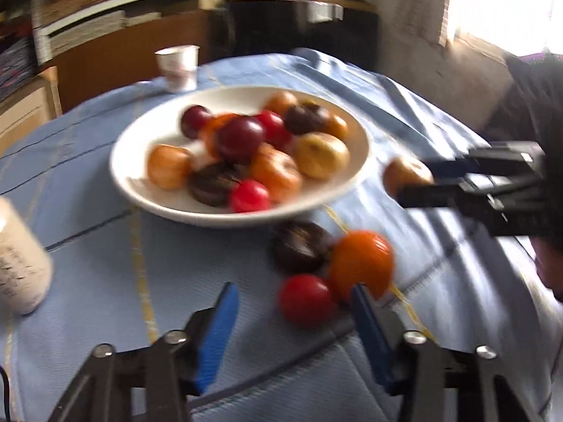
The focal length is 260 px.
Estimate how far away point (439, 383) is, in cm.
5.1
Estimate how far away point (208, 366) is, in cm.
7.0
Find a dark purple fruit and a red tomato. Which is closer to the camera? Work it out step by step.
Dark purple fruit: pixel (299, 246), depth ≈ 16.0 cm
Red tomato: pixel (306, 300), depth ≈ 13.3 cm
Depths: 13.3 < 16.0
Closer: red tomato
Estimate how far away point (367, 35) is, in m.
1.20
